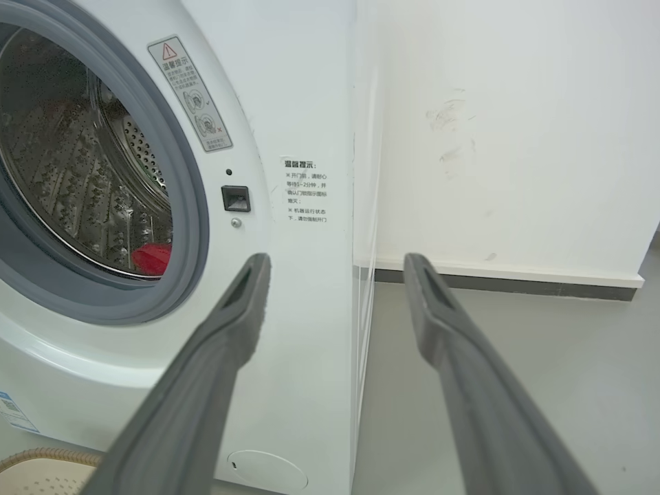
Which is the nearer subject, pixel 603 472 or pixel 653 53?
pixel 603 472

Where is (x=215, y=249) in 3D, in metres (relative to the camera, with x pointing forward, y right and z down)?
(0.312, -0.106, 0.001)

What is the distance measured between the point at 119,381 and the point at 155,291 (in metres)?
0.165

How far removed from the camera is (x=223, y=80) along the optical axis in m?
0.231

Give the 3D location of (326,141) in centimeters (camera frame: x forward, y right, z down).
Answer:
(22.5, -0.2, -7.0)

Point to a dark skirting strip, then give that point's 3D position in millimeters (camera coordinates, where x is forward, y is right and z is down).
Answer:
(513, 287), at (896, 489, 107)

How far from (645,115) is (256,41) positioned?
2.751 feet

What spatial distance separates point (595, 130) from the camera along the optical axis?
69.0 centimetres

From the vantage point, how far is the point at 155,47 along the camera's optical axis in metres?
0.233

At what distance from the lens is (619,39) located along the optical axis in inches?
24.01

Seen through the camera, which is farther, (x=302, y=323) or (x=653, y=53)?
(x=653, y=53)

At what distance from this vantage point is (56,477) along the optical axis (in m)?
0.431

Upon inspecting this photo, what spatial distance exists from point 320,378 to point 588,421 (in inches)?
22.40

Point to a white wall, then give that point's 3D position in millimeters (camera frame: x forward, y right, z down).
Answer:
(547,138), at (719, 472, -237)

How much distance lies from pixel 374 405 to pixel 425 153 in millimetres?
560

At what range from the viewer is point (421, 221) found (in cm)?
87.0

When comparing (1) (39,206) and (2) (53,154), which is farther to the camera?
(2) (53,154)

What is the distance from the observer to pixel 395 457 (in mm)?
556

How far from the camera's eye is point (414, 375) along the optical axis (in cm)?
69.9
